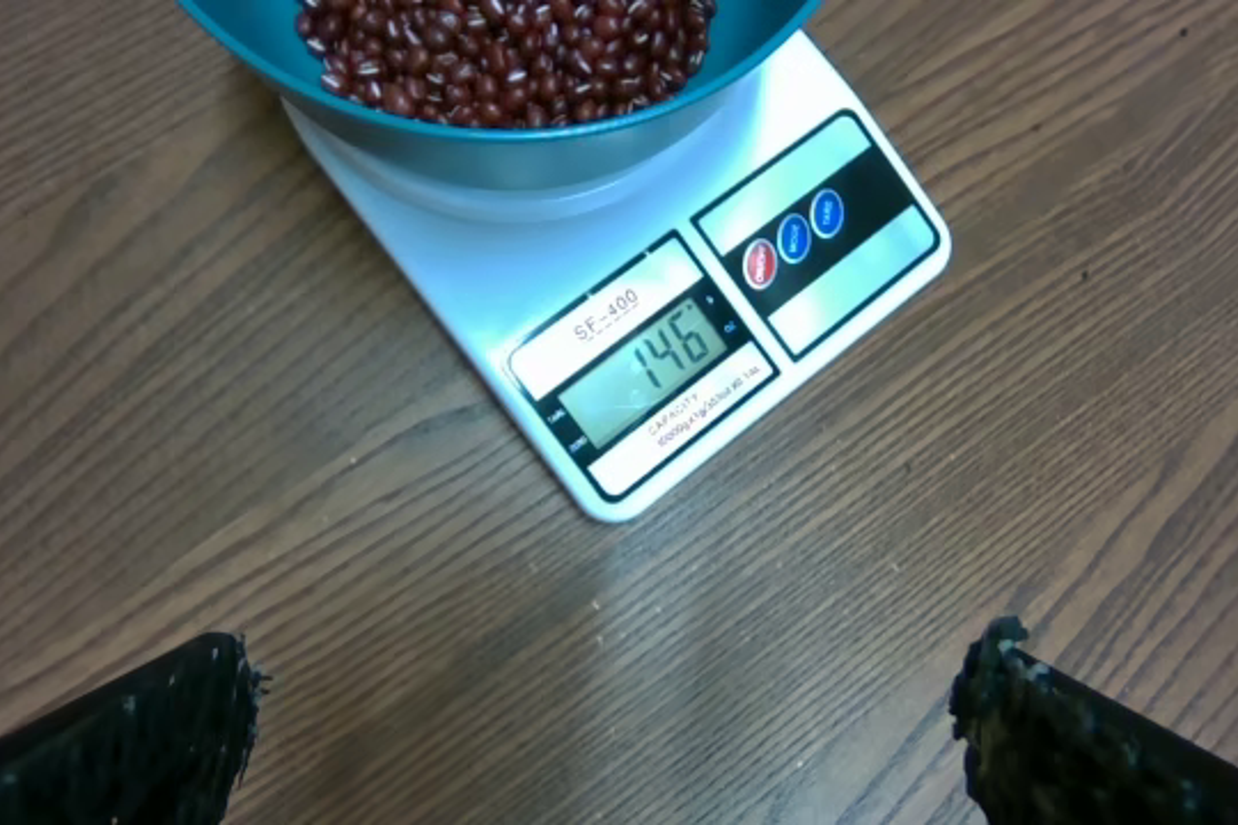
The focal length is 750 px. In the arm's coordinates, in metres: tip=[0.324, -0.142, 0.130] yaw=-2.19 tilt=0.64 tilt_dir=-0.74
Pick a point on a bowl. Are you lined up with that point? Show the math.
Bowl: at (484, 159)
Where the gripper would land if lowered straight down: (576, 600)
Error right in the picture: about -0.024 m
Error up in the picture: about 0.096 m
Picture right, in the arm's axes = (cos(yaw), sin(yaw)) = (cos(-2.19), sin(-2.19)) = (-0.580, -0.814)
Picture up, in the arm's axes = (-sin(yaw), cos(yaw)) = (0.814, -0.580)
Move = error right * picture right + error up * picture up = -0.024 * (-0.580, -0.814) + 0.096 * (0.814, -0.580) = (0.092, -0.036) m
Goal = tip + move = (0.324, -0.142) + (0.092, -0.036) = (0.416, -0.178) m
Distance to move = sqrt(0.092^2 + (-0.036)^2) = 0.099 m
Lined up (within 0.02 m)? 0.099 >= 0.02, so no
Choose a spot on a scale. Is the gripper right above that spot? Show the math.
Scale: at (647, 296)
Where the gripper would land if lowered straight down: (576, 600)
Error right in the picture: about 0.020 m
Error up in the picture: about 0.091 m
Picture right, in the arm's axes = (cos(yaw), sin(yaw)) = (cos(-2.19), sin(-2.19)) = (-0.580, -0.814)
Picture up, in the arm's axes = (-sin(yaw), cos(yaw)) = (0.814, -0.580)
Move = error right * picture right + error up * picture up = 0.020 * (-0.580, -0.814) + 0.091 * (0.814, -0.580) = (0.062, -0.069) m
Goal = tip + move = (0.324, -0.142) + (0.062, -0.069) = (0.386, -0.211) m
Distance to move = sqrt(0.062^2 + (-0.069)^2) = 0.093 m
Lined up (within 0.02 m)? 0.093 >= 0.02, so no
